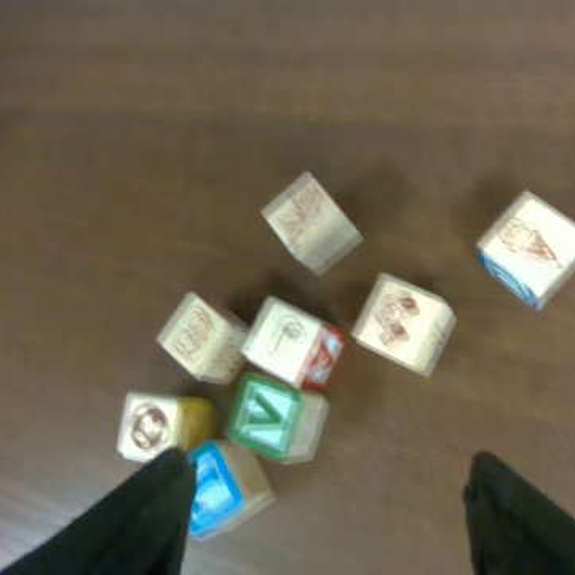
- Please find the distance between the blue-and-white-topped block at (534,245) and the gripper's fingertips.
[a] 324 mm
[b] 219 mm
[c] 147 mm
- [c] 147 mm
